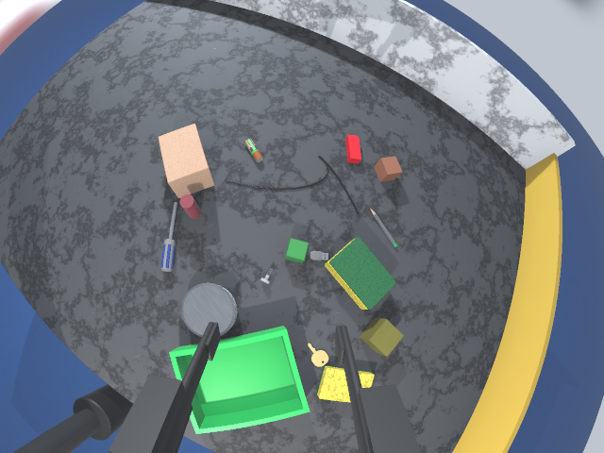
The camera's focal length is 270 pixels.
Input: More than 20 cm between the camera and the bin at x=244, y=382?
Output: yes
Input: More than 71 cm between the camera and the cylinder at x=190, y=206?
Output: no
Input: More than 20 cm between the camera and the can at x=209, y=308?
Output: yes
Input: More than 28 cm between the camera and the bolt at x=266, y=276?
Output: yes
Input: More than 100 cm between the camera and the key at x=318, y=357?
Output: no
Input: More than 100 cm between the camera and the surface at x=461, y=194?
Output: no
